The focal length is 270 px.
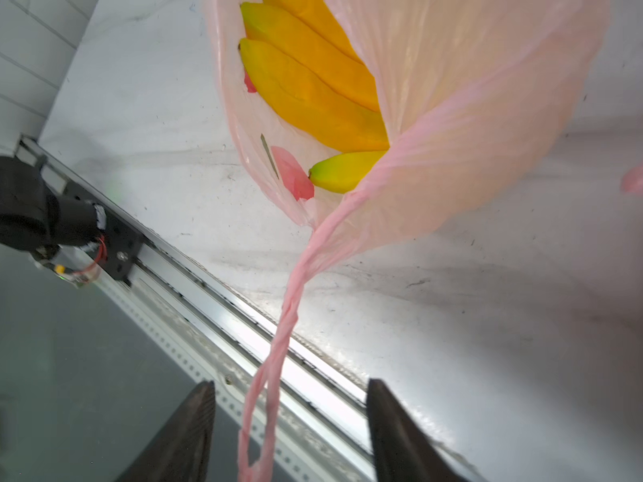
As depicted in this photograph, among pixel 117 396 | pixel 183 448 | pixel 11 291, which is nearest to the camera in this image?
pixel 183 448

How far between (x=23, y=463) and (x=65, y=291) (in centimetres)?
23.1

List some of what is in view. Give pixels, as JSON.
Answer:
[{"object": "twisted handle", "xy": [293, 292]}]

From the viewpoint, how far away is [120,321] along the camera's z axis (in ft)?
1.090

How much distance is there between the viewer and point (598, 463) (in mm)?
206

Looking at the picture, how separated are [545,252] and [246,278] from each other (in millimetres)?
267

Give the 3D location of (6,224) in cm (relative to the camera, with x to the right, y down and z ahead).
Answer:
(-32.8, -1.6, 24.4)

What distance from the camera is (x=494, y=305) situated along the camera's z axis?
0.765ft

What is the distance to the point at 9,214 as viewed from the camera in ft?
0.782

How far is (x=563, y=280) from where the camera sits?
0.738ft

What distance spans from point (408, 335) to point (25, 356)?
1.831ft

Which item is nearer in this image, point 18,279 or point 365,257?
point 365,257

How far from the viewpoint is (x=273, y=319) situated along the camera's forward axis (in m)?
0.281

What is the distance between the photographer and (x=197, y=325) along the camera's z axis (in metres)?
0.307

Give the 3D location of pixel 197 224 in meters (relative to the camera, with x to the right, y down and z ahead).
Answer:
(-0.156, -0.019, 0.322)

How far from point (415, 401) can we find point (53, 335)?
0.497 meters

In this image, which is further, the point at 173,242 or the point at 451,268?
the point at 173,242

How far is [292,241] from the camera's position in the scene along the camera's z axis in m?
0.287
